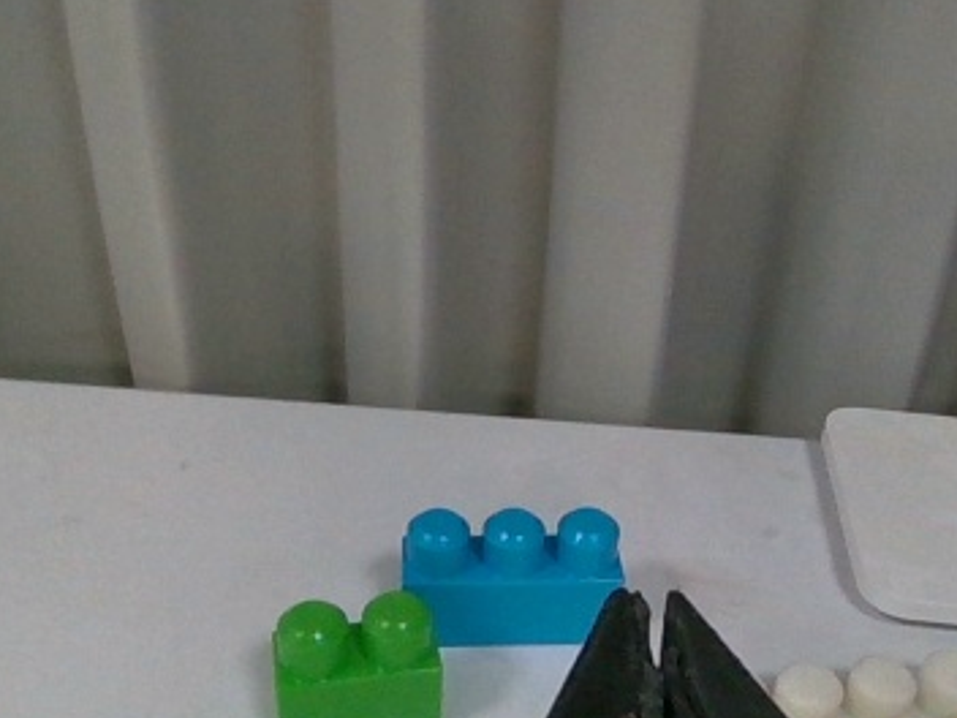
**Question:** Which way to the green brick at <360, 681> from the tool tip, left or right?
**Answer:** Left, I think.

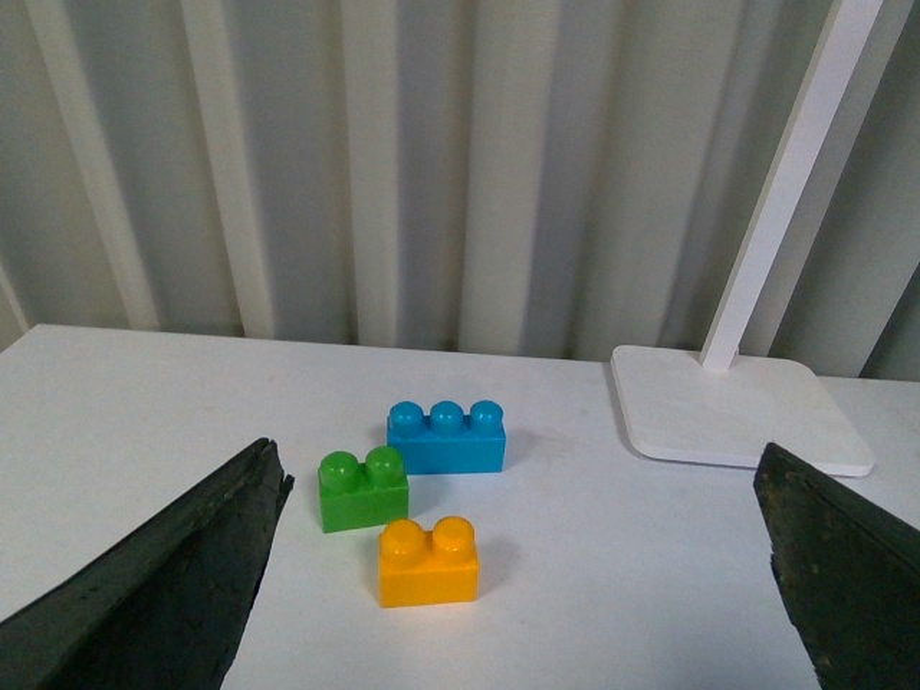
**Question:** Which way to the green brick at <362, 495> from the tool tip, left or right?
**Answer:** Left, I think.

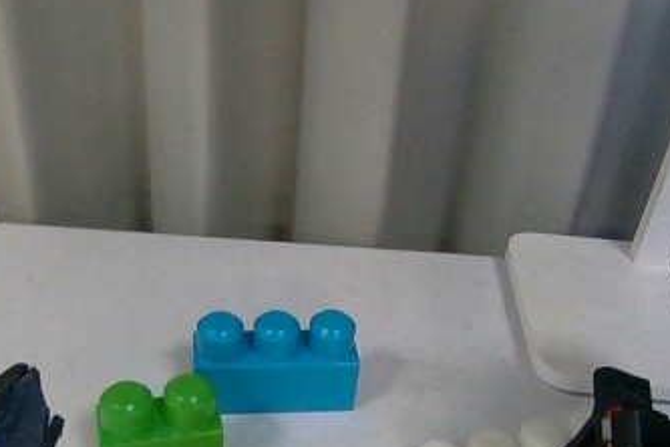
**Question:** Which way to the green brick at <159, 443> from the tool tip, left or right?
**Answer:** Left, I think.

